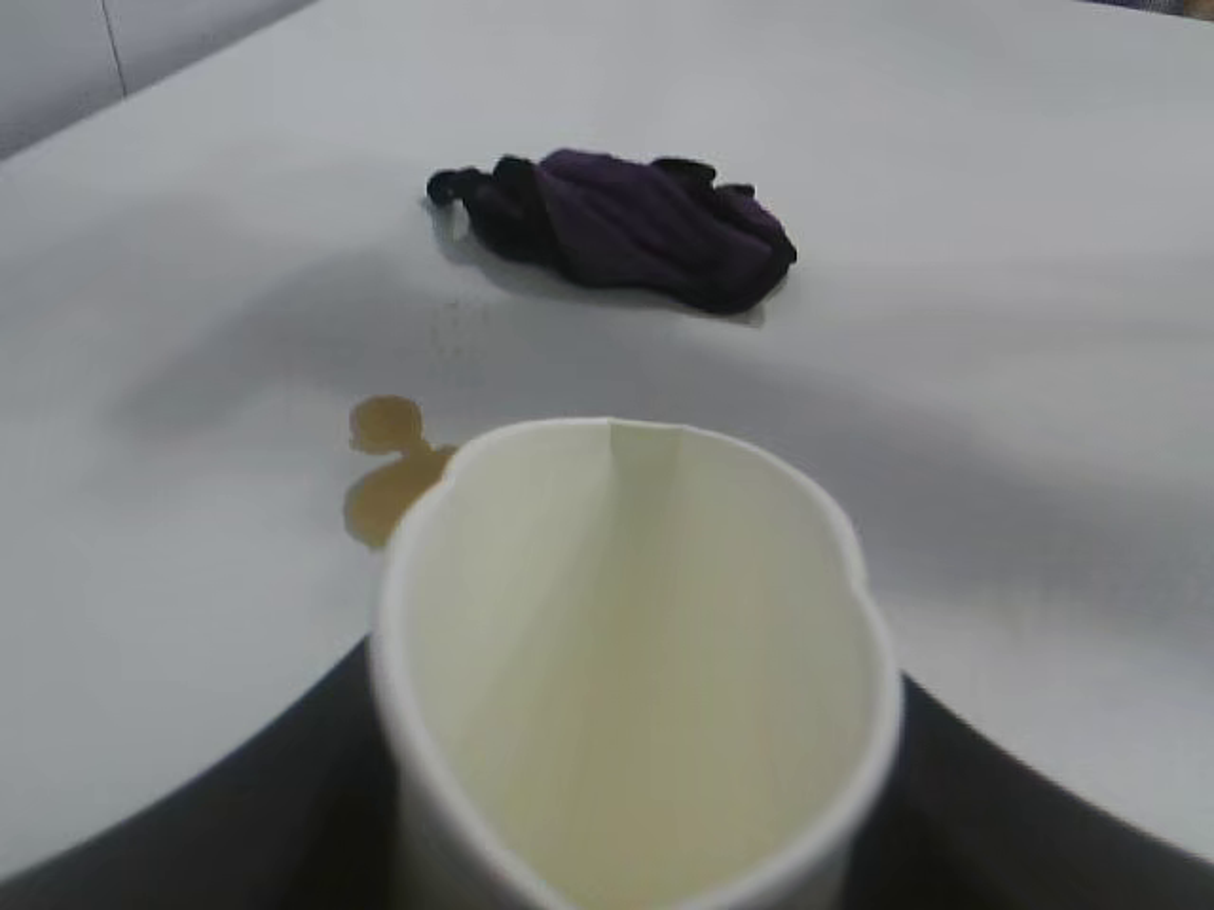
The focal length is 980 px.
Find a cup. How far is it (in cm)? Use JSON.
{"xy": [638, 687], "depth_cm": 13.4}
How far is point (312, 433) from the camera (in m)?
0.25
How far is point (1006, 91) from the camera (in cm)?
43.9
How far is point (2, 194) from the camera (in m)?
0.32
